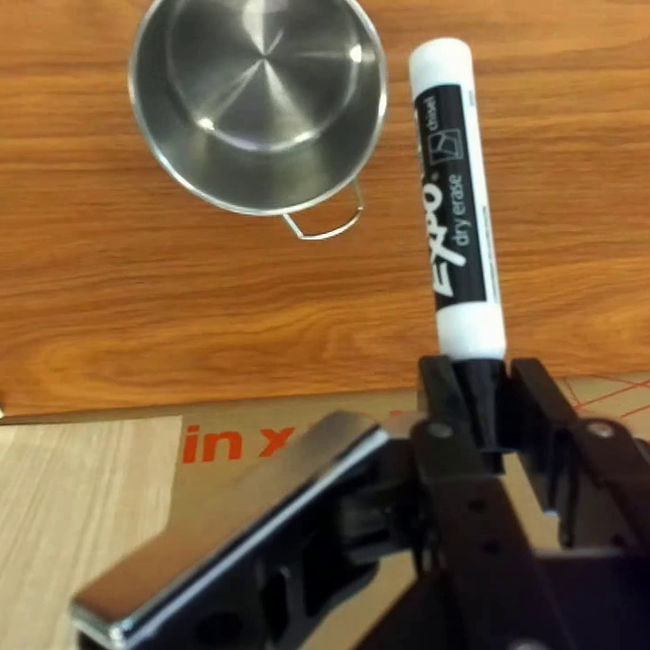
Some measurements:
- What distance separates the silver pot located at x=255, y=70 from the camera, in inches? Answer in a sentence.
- The silver pot located at x=255, y=70 sits 12.3 inches from the camera.
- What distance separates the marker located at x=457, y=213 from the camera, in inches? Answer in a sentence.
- The marker located at x=457, y=213 sits 6.9 inches from the camera.
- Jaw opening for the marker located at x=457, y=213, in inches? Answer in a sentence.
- Edge to edge, the marker located at x=457, y=213 spans 0.7 inches.
